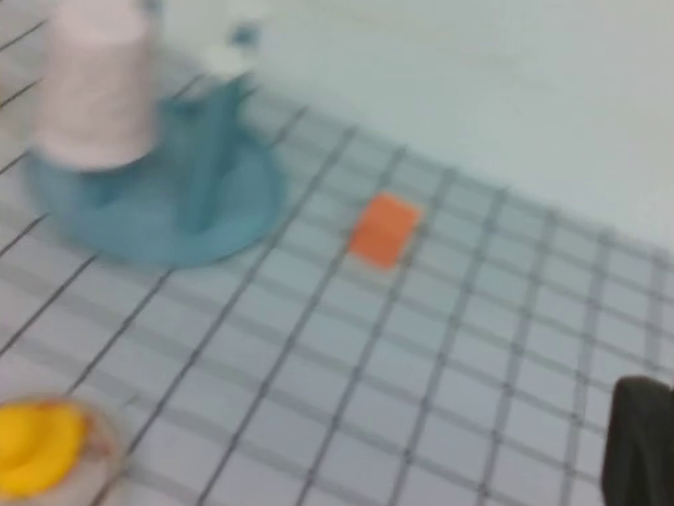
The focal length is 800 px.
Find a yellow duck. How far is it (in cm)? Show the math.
Pixel: (27, 445)
Edge pixels: (24, 402), (24, 497)
Size in pixels = 497 - 402 = 95 px
True size ≈ 4.5 cm
Distance = focal length * true size / size in pixels = 800 * 4.5 / 95 = 37.9 cm
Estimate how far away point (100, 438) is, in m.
0.429
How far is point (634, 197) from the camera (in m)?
0.678
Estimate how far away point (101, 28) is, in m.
0.471
